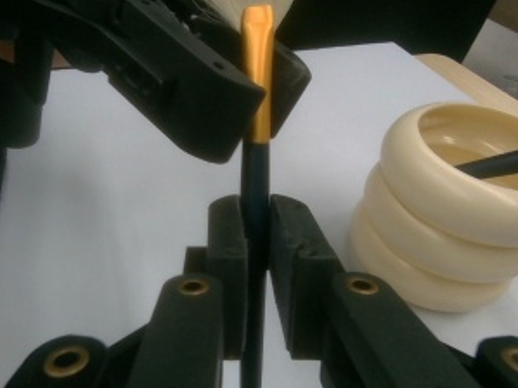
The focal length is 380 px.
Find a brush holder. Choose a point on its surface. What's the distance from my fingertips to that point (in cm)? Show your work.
Where the fingertips would meet: at (249, 222), depth ≈ 11.2 cm
Brush holder: at (453, 231), depth ≈ 18.8 cm
Forward = object depth - fingertip depth = 18.8 - 11.2 = 7.6 cm
Right of the fingertips ≈ 10.9 cm
Down from the fingertips ≈ 0.9 cm
Straight-line distance = sqrt(forward^2 + right^2 + down^2) = sqrt(7.6^2 + 10.9^2 + 0.9^2) = 13.3 cm
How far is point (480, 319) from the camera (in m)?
0.235
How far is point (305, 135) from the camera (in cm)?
36.2
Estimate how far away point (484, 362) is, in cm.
5.3
